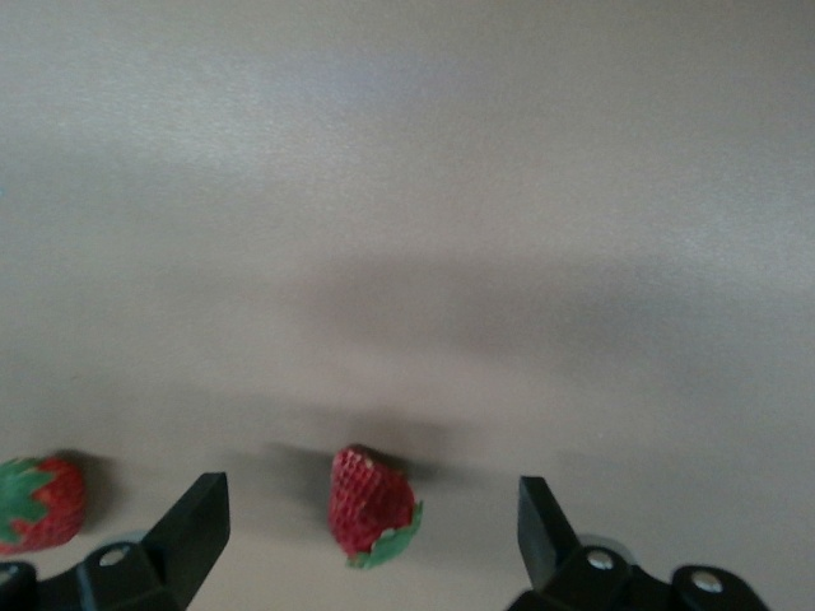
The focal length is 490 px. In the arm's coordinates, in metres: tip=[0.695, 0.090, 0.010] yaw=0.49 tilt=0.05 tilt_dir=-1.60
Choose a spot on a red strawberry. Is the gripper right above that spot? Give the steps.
Red strawberry: at (41, 490)
Spot straight below the gripper: (378, 486)
Gap right in the picture ≈ -0.110 m
Gap up in the picture ≈ 0.001 m
Picture right, in the arm's axes = (cos(yaw), sin(yaw)) = (cos(0.49), sin(0.49)) = (0.882, 0.471)
Picture up, in the arm's axes = (-sin(yaw), cos(yaw)) = (-0.471, 0.882)
Move = gap right × picture right + gap up × picture up = -0.110 × (0.882, 0.471) + 0.001 × (-0.471, 0.882) = (-0.097, -0.051) m
New position = tip + move = (0.695, 0.090) + (-0.097, -0.051) = (0.598, 0.039) m
Length of the move = √((-0.097)² + (-0.051)²) = 0.110 m
Lined up (within 0.02 m)? 0.110 ≥ 0.02, so no
